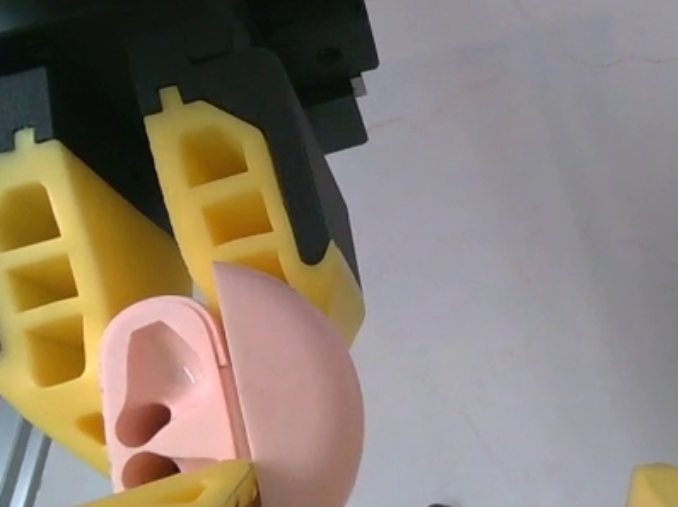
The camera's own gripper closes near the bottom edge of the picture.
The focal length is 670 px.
[request] Identify whether the pale pink egg-shaped charging case near (263, 386) is left or right of the gripper in the image.
[reply] left
[request] In the gripper frame, where vertically is the pale pink egg-shaped charging case near (263, 386) compared with the gripper's line of pointing in m? Digits only. Use signs: + is down.
[reply] -0.015
[request] what is distance of the pale pink egg-shaped charging case near (263, 386) to the camera
I need it in m. Digits only.
[reply] 0.091
